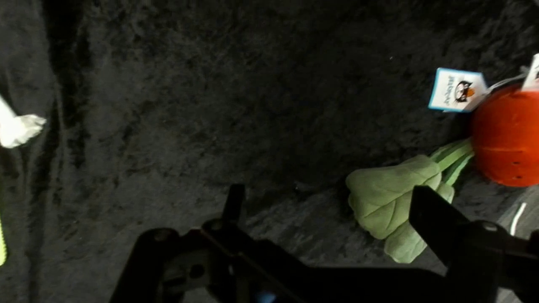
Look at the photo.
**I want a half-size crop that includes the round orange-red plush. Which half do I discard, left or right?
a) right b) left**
b) left

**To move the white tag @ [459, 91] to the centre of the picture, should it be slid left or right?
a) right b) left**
b) left

